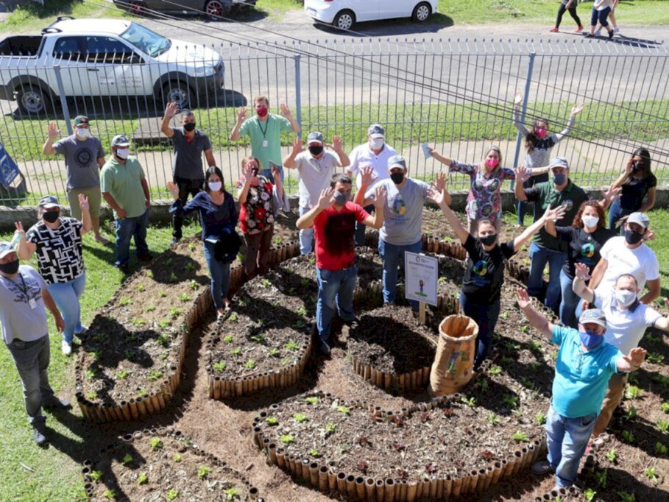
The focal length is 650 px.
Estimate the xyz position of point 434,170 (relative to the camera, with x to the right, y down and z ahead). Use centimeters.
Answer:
(192, -155, 1254)

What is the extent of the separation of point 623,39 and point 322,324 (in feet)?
54.4

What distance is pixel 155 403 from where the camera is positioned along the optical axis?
6815 millimetres

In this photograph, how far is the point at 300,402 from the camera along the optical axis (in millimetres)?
6718

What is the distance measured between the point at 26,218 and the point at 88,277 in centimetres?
233

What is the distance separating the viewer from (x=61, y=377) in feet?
23.9

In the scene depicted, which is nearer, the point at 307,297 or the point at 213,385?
the point at 213,385

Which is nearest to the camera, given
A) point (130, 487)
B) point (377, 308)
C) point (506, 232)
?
point (130, 487)

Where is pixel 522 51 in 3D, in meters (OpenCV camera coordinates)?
(5.35, -5.68, 18.51)

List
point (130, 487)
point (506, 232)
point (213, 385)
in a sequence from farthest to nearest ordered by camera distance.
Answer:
1. point (506, 232)
2. point (213, 385)
3. point (130, 487)

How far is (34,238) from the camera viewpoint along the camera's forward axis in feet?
22.8

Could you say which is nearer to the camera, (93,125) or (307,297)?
(307,297)

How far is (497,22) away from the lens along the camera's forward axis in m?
22.3

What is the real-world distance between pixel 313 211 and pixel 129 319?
9.28 feet

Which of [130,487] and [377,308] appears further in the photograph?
[377,308]

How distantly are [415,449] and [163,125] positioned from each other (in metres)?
5.77

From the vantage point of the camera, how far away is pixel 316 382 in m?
7.33

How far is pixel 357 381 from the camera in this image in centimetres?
725

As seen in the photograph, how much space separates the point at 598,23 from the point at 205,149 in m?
16.7

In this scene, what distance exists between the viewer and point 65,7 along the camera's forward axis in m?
23.8

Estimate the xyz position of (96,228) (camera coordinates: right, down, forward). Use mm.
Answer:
(-3580, -337, 9847)

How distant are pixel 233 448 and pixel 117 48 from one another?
11314mm

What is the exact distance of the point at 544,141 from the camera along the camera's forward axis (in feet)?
30.9
